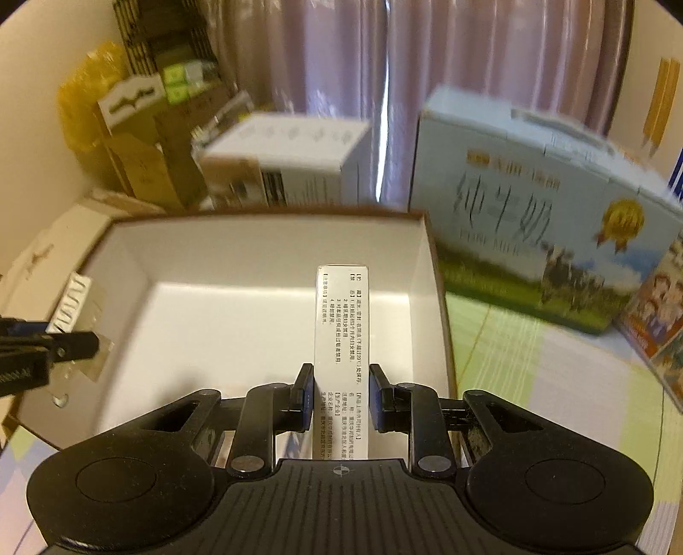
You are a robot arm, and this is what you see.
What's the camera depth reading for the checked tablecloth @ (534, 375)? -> 0.286 m.
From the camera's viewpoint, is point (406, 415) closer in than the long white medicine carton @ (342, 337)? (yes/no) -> Yes.
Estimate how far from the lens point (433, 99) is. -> 0.241 m.
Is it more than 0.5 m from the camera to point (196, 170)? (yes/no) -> Yes.
